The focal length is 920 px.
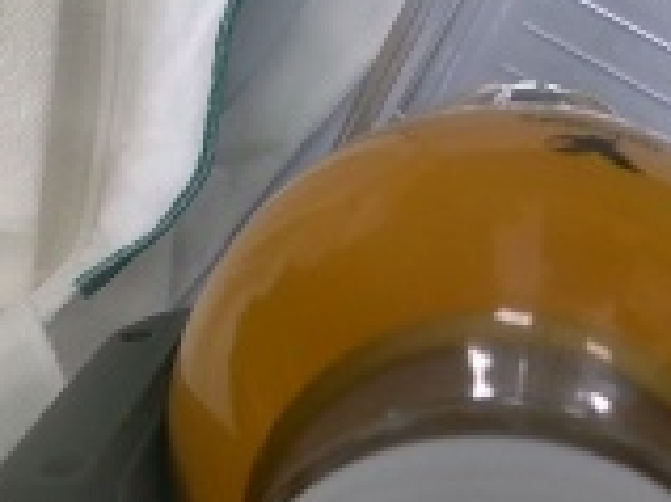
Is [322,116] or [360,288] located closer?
[360,288]

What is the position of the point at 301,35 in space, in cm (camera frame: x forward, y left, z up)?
(21.6, 0.7, 4.9)

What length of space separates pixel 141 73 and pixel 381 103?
61 millimetres

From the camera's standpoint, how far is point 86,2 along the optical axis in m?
0.17

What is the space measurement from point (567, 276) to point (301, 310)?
0.070ft

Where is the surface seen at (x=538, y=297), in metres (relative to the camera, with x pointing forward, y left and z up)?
(0.069, -0.015, -0.004)

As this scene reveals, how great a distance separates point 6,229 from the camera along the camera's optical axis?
18.0 cm

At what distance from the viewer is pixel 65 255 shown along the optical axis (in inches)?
7.24

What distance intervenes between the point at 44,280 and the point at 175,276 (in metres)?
0.05

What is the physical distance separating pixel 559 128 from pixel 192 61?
0.364ft

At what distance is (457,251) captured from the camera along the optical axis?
0.07 m

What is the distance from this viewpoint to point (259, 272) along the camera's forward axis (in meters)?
0.08

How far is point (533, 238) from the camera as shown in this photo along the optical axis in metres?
0.07

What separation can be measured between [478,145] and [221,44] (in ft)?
0.35

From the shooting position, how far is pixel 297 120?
220mm

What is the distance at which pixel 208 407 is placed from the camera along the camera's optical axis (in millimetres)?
79

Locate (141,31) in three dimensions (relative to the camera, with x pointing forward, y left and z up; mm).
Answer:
(177, 36, 41)

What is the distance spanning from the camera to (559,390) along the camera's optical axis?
63 mm
